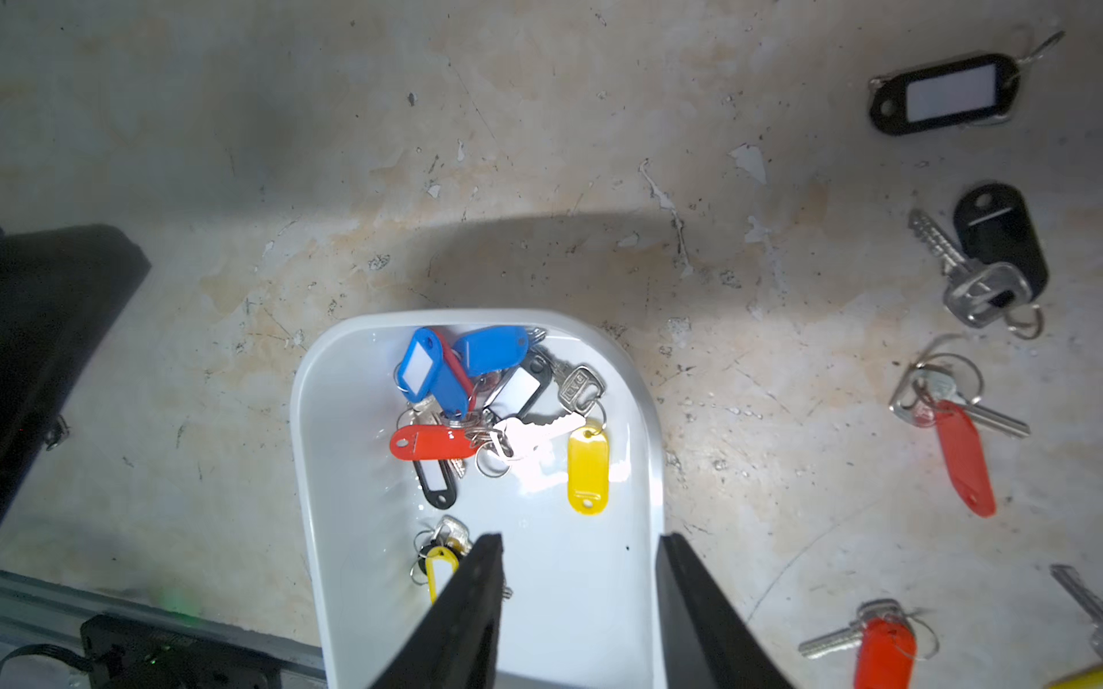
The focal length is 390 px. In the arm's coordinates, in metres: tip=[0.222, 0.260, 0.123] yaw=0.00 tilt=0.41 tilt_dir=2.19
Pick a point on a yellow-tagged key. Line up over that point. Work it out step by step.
Yellow-tagged key: at (587, 446)
Where the gripper would land: (618, 411)
Offset right in the image ≈ -0.016 m
Offset up in the image ≈ -0.019 m
Image right, in the arm's axes = (cos(yaw), sin(yaw)) = (cos(0.00), sin(0.00)) = (1.000, 0.000)
Image up, in the arm's axes = (-sin(yaw), cos(yaw)) = (0.000, 1.000)
Move = offset right * image right + offset up * image up = -0.016 * (1.000, 0.000) + (-0.019) * (0.000, 1.000) = (-0.016, -0.019) m
Target = tip + move = (0.222, 0.260) + (-0.016, -0.019) = (0.206, 0.241) m
Distance to move = sqrt((-0.016)^2 + (-0.019)^2) = 0.025 m
Lined up already (within 0.02 m)? 0.025 >= 0.02, so no
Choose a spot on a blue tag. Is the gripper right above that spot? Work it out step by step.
Blue tag: at (492, 348)
Where the gripper would land: (618, 411)
Offset right in the image ≈ -0.067 m
Offset up in the image ≈ 0.030 m
Image right, in the arm's axes = (cos(yaw), sin(yaw)) = (cos(0.00), sin(0.00)) = (1.000, 0.000)
Image up, in the arm's axes = (-sin(yaw), cos(yaw)) = (0.000, 1.000)
Move = offset right * image right + offset up * image up = -0.067 * (1.000, 0.000) + 0.030 * (0.000, 1.000) = (-0.067, 0.030) m
Target = tip + move = (0.222, 0.260) + (-0.067, 0.030) = (0.155, 0.290) m
Distance to move = sqrt((-0.067)^2 + 0.030^2) = 0.073 m
Lined up (within 0.02 m)? 0.073 >= 0.02, so no
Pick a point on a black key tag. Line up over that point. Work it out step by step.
Black key tag: at (959, 92)
Where the gripper would land: (618, 411)
Offset right in the image ≈ 0.133 m
Offset up in the image ≈ 0.135 m
Image right, in the arm's axes = (cos(yaw), sin(yaw)) = (cos(0.00), sin(0.00)) = (1.000, 0.000)
Image up, in the arm's axes = (-sin(yaw), cos(yaw)) = (0.000, 1.000)
Move = offset right * image right + offset up * image up = 0.133 * (1.000, 0.000) + 0.135 * (0.000, 1.000) = (0.133, 0.135) m
Target = tip + move = (0.222, 0.260) + (0.133, 0.135) = (0.355, 0.395) m
Distance to move = sqrt(0.133^2 + 0.135^2) = 0.190 m
Lined up already (within 0.02 m)? 0.190 >= 0.02, so no
